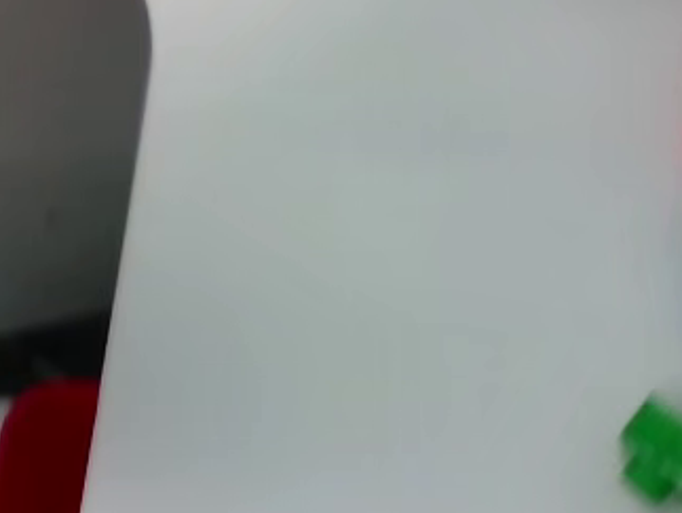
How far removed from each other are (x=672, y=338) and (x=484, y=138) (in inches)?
2.28

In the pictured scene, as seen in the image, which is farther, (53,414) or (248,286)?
(53,414)

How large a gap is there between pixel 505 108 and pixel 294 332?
0.065 m

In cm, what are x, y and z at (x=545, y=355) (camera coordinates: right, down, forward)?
(4.0, 1.9, 24.8)

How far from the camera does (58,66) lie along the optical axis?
0.785 m

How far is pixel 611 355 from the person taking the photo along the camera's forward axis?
0.803ft

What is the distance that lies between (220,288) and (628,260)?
0.084 metres

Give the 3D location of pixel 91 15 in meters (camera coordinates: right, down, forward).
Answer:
(-0.142, -0.137, 0.741)

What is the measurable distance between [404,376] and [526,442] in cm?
2.8

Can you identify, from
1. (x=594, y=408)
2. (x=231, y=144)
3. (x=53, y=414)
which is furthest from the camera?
(x=53, y=414)

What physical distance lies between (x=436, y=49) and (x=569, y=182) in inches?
1.72

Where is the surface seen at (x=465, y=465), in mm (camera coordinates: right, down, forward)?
(24, 40, 244)

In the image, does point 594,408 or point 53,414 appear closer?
point 594,408

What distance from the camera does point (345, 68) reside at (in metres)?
0.283

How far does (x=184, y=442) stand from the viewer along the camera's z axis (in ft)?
0.851

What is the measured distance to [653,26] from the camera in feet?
0.881

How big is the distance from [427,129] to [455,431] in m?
0.066

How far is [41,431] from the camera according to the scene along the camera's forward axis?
0.749 metres

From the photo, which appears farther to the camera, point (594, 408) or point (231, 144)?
point (231, 144)

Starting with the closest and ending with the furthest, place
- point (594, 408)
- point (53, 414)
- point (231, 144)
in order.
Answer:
point (594, 408) < point (231, 144) < point (53, 414)

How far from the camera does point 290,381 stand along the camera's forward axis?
259 mm

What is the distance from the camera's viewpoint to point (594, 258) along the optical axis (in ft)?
0.829

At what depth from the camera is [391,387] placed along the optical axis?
25.3 centimetres
